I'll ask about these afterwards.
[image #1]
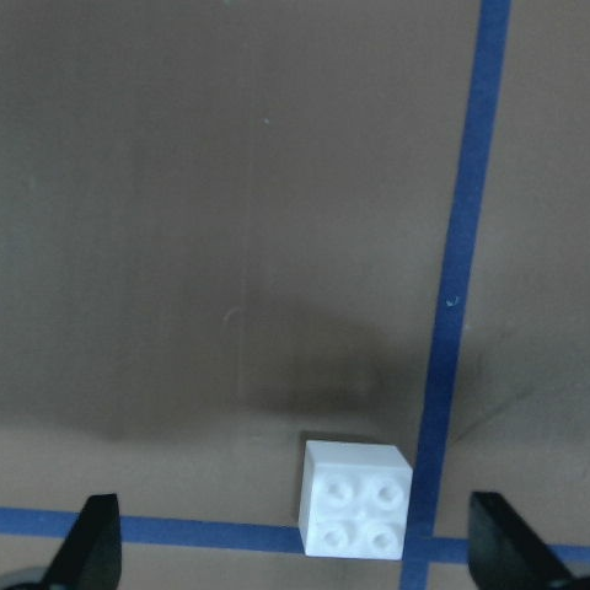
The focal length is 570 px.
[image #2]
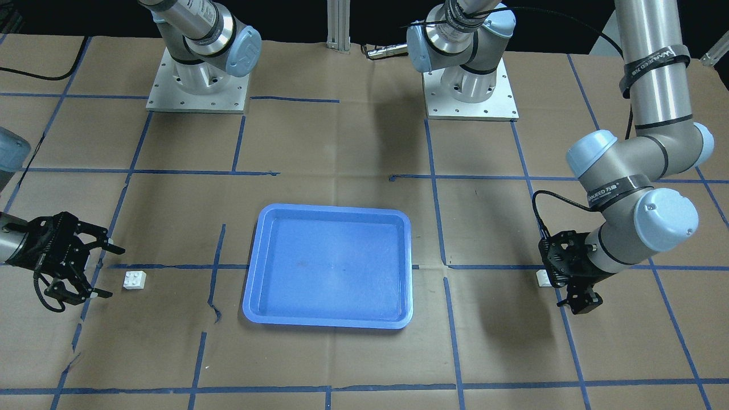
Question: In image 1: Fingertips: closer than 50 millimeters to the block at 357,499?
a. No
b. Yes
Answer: b

